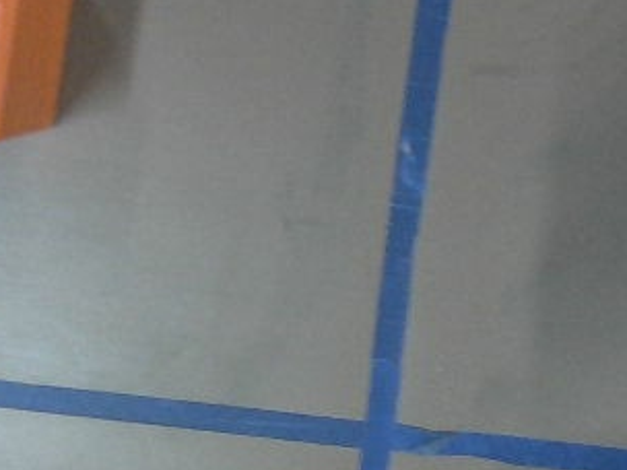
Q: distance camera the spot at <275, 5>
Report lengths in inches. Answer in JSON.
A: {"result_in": 11.5}
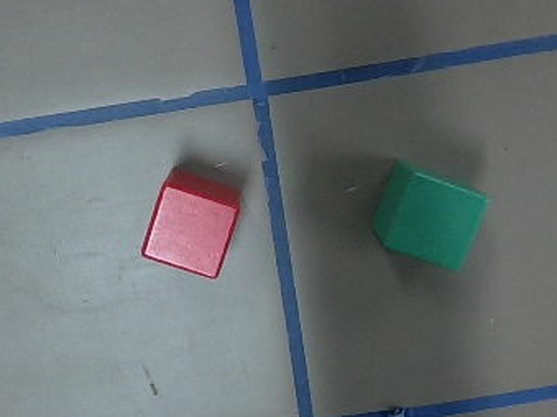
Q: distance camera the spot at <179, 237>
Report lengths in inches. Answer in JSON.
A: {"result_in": 17.9}
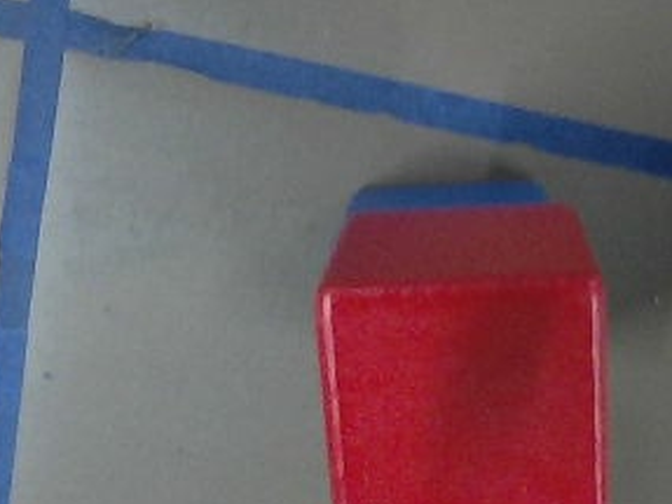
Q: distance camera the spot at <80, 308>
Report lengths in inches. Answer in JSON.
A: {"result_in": 11.7}
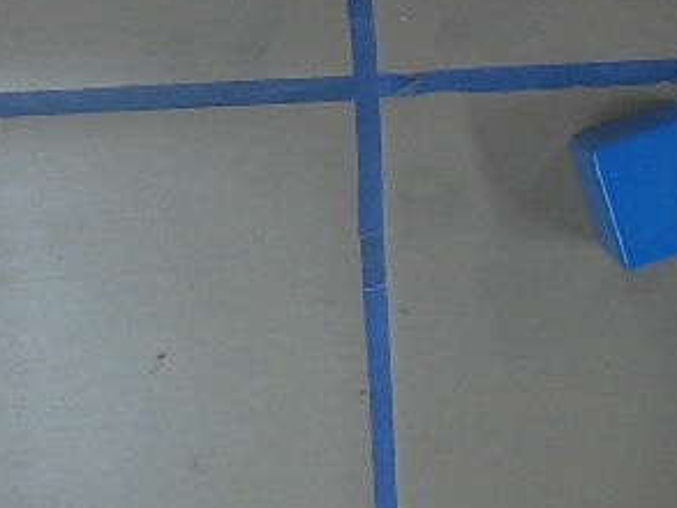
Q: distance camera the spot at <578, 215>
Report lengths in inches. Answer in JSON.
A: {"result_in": 17.7}
